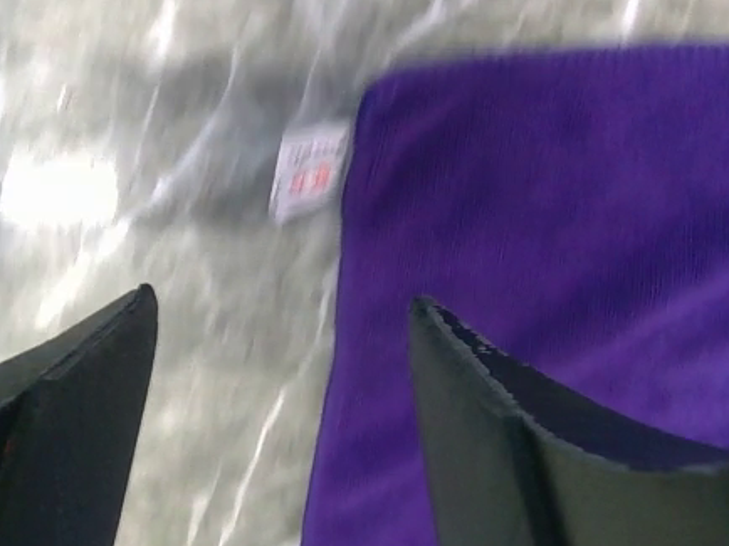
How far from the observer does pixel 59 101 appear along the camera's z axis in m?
0.158

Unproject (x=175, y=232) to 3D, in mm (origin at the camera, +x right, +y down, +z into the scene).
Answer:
(-53, -11, 181)

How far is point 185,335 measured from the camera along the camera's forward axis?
7.78 inches

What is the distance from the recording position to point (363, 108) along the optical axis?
174 millimetres

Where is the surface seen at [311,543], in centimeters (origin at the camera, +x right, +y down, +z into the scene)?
(-2.0, 9.9, 24.7)

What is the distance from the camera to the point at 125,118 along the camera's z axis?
163mm

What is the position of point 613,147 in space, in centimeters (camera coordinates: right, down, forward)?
(7.1, -3.6, 19.3)

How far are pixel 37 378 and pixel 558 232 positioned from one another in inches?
6.11

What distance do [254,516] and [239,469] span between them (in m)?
0.023

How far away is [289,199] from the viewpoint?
0.601 feet

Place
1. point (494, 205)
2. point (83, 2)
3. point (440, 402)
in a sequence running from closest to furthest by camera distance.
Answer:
point (440, 402) → point (83, 2) → point (494, 205)

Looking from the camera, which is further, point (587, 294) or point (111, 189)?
point (587, 294)

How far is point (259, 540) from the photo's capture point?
24.5 cm

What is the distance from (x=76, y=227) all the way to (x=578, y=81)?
14.4 cm

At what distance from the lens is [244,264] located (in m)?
0.190

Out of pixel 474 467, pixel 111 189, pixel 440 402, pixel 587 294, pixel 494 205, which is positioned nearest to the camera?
pixel 474 467

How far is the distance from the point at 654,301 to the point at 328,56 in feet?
0.437

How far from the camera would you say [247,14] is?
0.158 meters

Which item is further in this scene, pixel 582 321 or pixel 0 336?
pixel 582 321

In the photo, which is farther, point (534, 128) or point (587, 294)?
point (587, 294)

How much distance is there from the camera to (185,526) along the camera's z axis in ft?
0.771

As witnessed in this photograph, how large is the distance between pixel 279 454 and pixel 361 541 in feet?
0.175

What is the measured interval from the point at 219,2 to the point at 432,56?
0.057 m
